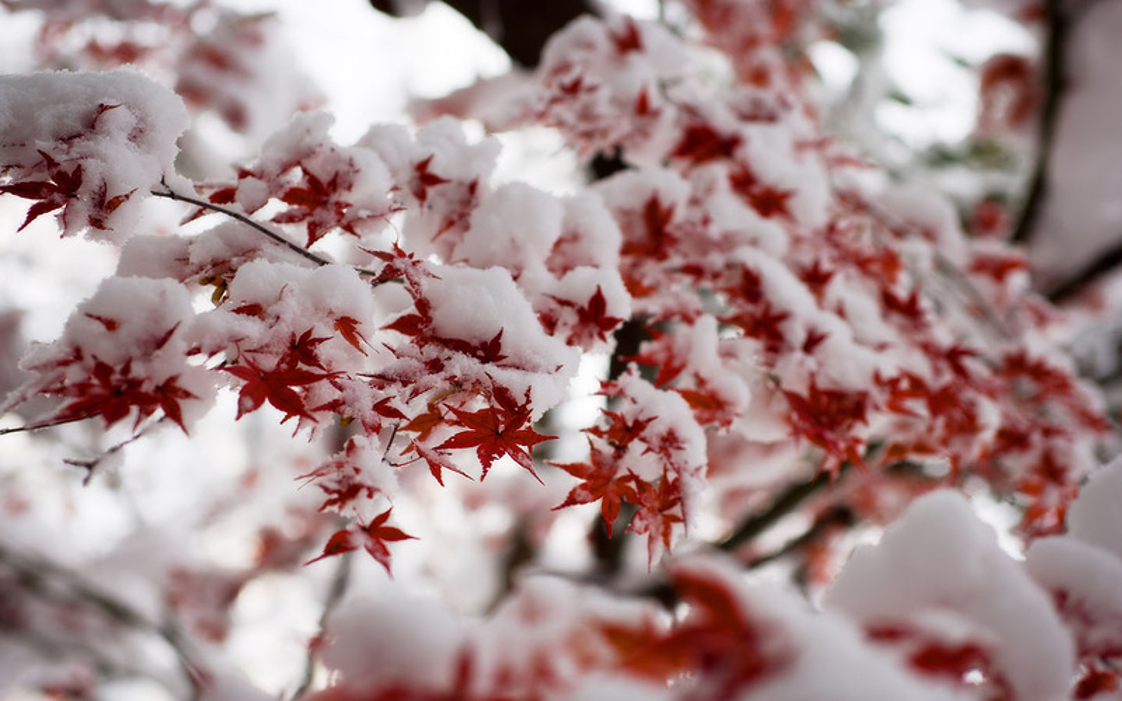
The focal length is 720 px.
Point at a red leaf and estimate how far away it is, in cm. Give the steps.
Location: (497, 432)
Edges: (449, 410), (554, 438)
Size in the image = √((554 − 449)² + (438 − 410)²) = 109 px
True size ≈ 4.8 cm
Depth = focal length × true size / size in the image = 720 × 4.8 / 109 = 31.7 cm
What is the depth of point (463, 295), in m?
0.32
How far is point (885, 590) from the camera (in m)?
0.25
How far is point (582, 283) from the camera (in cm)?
36.9
